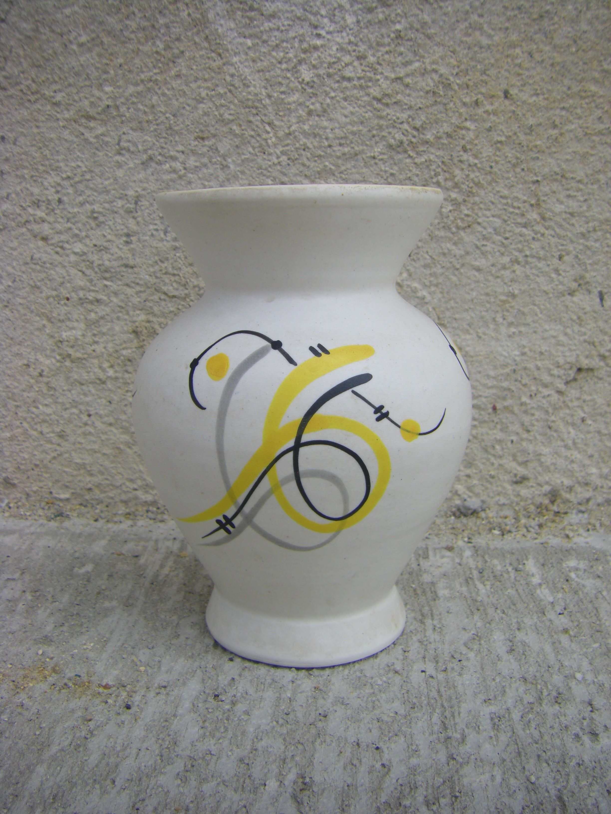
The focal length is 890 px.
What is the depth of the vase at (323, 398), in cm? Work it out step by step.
Edge pixels: (301, 184), (301, 667)
Real span ≈ 21.0 cm
Apparent span = 667 − 184 = 483 px
Distance from the camera = focal length × real span ÷ apparent span = 890 × 21.0 ÷ 483 = 38.7 cm
